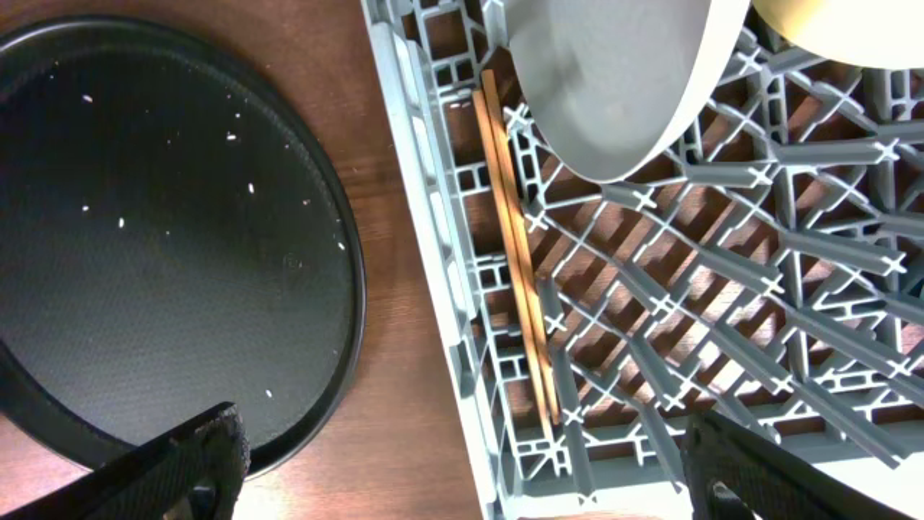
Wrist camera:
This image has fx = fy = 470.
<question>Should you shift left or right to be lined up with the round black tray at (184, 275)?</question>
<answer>left</answer>
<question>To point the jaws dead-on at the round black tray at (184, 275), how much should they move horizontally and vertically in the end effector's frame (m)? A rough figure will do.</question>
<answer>0.22 to the left, then 0.09 down</answer>
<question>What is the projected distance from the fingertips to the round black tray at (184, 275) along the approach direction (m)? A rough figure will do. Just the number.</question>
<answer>0.25</answer>
